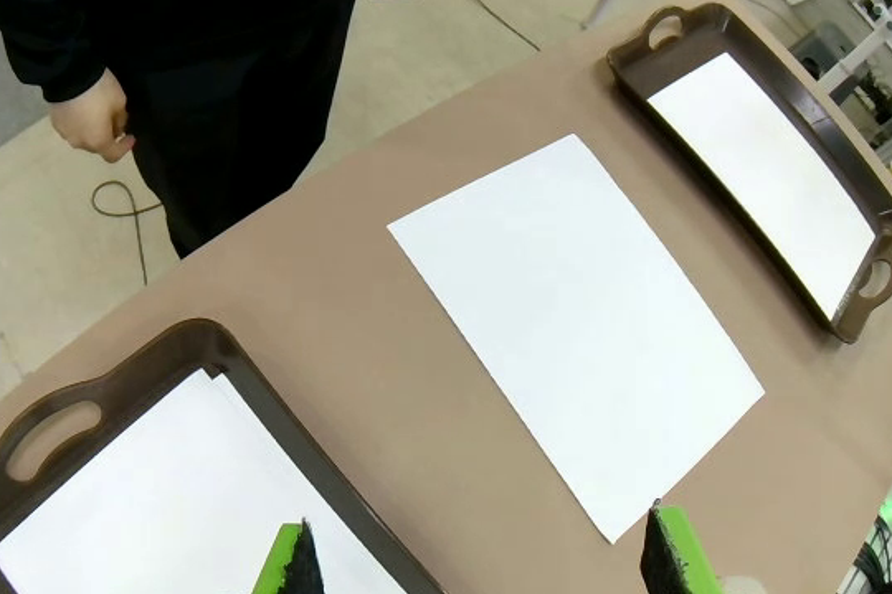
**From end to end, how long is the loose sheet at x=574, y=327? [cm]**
Roughly 29.5 centimeters.

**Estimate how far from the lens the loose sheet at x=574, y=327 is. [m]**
Roughly 0.464 meters.

